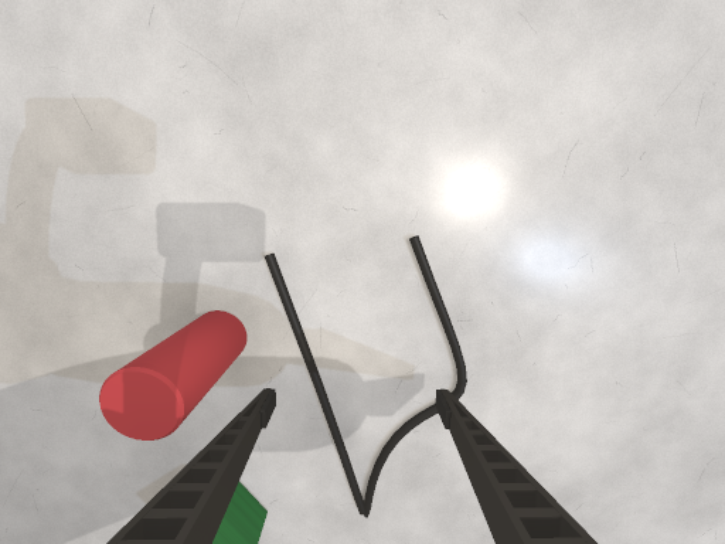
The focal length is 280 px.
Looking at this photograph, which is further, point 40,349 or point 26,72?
point 40,349

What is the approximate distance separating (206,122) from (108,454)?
0.631 feet

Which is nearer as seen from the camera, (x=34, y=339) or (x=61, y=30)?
(x=61, y=30)

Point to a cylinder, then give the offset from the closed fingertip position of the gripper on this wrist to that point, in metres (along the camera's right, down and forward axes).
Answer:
(172, 377), offset (-0.061, -0.025, -0.042)

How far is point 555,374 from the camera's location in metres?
0.156

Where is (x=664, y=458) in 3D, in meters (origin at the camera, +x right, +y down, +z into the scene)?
(0.179, 0.111, 0.168)

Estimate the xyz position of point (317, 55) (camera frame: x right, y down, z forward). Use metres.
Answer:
(-0.019, -0.094, 0.123)

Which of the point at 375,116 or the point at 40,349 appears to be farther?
the point at 40,349

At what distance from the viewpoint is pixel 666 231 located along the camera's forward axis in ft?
0.459

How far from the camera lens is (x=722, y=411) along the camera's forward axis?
0.529 ft

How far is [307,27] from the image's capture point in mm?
120

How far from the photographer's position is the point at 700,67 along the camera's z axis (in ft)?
0.410

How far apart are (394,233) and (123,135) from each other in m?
0.132

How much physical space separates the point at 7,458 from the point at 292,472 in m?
0.164

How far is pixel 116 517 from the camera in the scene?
0.173 metres

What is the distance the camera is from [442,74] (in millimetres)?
125

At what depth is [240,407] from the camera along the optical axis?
15.8 cm

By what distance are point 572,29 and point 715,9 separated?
6.1 cm
